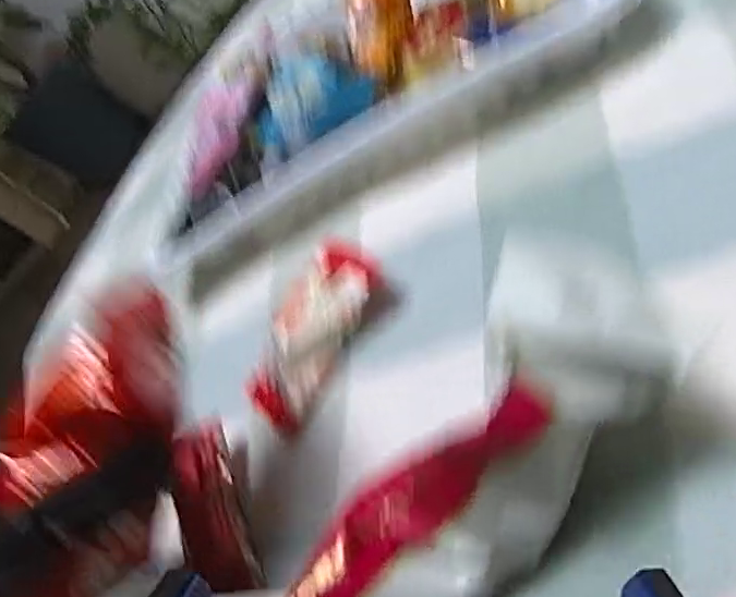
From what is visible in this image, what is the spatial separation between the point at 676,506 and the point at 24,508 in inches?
6.30

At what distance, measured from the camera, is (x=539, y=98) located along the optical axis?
24.6cm

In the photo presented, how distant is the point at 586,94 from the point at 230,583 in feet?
0.692

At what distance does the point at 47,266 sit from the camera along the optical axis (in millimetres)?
2767

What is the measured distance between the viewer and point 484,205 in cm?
23.3

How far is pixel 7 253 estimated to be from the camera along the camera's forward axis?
3.055 meters

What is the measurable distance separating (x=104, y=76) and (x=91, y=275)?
80.33 inches

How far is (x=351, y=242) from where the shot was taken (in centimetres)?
27.6

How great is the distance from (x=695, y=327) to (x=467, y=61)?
16.5 cm

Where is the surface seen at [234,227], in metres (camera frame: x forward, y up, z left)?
(0.298, 0.033, 0.060)

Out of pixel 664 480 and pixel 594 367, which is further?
pixel 664 480

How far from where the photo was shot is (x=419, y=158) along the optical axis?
277mm

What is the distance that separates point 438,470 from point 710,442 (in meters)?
0.063

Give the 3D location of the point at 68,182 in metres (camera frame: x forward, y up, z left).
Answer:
(2.898, 0.581, 1.400)

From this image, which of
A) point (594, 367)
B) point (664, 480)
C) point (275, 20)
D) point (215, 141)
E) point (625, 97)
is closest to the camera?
point (594, 367)

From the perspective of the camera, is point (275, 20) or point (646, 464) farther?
point (275, 20)

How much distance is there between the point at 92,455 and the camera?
0.166 meters

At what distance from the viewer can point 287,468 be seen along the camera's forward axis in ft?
0.743

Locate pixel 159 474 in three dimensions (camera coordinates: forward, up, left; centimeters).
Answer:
(17.8, -4.8, 6.0)

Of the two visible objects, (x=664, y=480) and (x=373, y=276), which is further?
(x=373, y=276)

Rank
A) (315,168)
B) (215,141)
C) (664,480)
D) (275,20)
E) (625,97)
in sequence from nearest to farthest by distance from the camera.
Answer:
(664,480) → (625,97) → (315,168) → (215,141) → (275,20)

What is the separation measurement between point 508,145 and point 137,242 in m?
0.314

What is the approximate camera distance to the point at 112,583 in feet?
0.587
